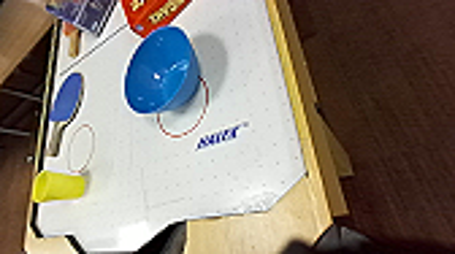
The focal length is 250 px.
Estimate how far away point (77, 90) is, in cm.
69.2
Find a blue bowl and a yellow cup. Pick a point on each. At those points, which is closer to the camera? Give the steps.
Blue bowl: pixel (161, 71), depth ≈ 46.3 cm
Yellow cup: pixel (58, 185), depth ≈ 51.8 cm
Comparison: 46.3 < 51.8
Closer to the camera: blue bowl
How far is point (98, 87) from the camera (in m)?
0.635
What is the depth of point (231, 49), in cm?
39.1
